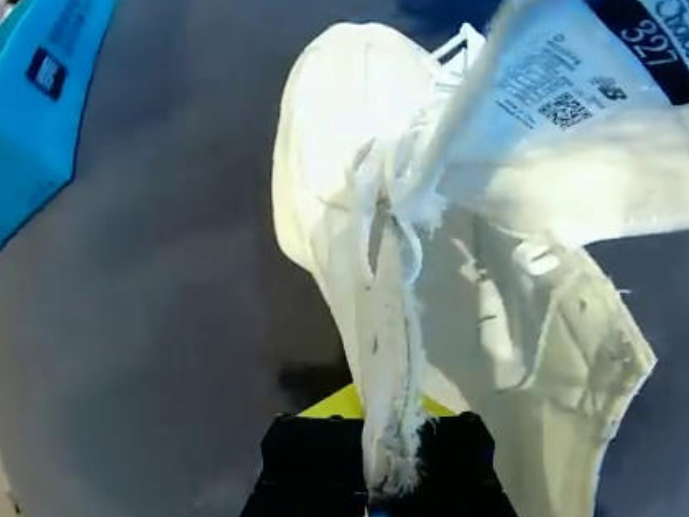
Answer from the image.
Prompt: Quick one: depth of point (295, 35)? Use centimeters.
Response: It's roughly 24.3cm from the lens.

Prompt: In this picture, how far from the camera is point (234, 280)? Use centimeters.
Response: Estimated at 20.8cm.

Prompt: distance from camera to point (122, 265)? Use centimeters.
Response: The depth is 22.9cm.

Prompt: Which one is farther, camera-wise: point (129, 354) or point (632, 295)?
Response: My answer is point (129, 354).

